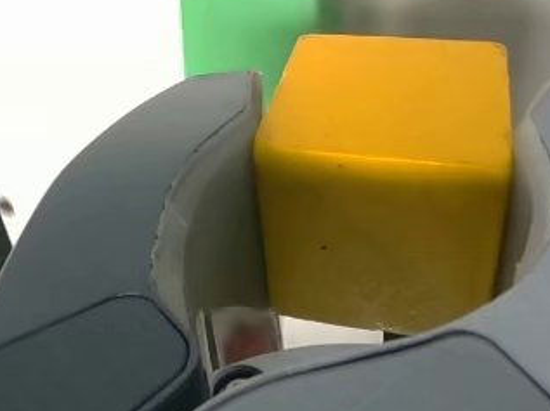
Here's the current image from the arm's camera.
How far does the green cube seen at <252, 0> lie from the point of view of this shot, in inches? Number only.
7
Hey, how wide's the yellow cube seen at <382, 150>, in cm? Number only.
4
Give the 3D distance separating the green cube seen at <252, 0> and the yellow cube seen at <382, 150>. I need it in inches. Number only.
4
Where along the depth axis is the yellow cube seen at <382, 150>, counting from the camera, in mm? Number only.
99
